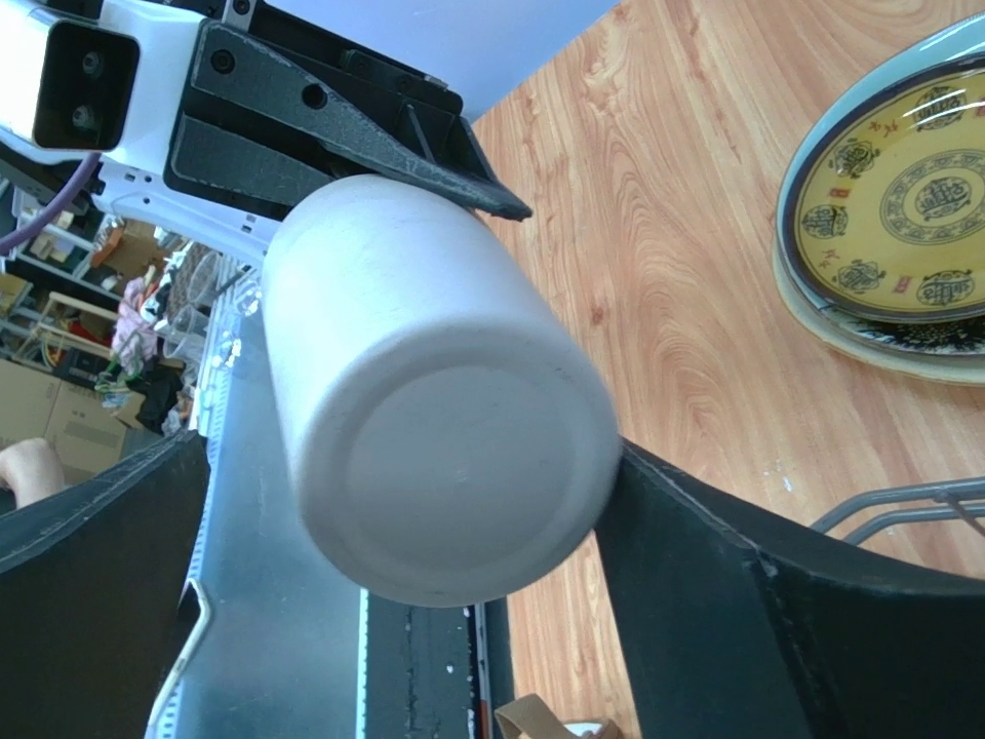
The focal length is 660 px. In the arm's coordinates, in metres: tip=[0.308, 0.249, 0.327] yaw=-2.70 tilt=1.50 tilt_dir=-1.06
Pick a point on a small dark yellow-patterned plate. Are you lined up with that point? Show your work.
Small dark yellow-patterned plate: pixel (943, 192)
Going straight down, the gripper lands at: (831, 640)
Gap right in the image ≈ 0.132 m
Gap up in the image ≈ 0.202 m
Image right, in the arm's axes = (cos(yaw), sin(yaw)) = (cos(-2.70), sin(-2.70)) = (-0.904, -0.427)
Image up, in the arm's axes = (-sin(yaw), cos(yaw)) = (0.427, -0.904)
Move = gap right * image right + gap up * image up = 0.132 * (-0.904, -0.427) + 0.202 * (0.427, -0.904) = (-0.033, -0.239) m
New position = tip + move = (0.308, 0.249) + (-0.033, -0.239) = (0.275, 0.010) m
Length of the move = sqrt((-0.033)^2 + (-0.239)^2) = 0.241 m
Lined up (within 0.02 m)? 0.241 >= 0.02, so no
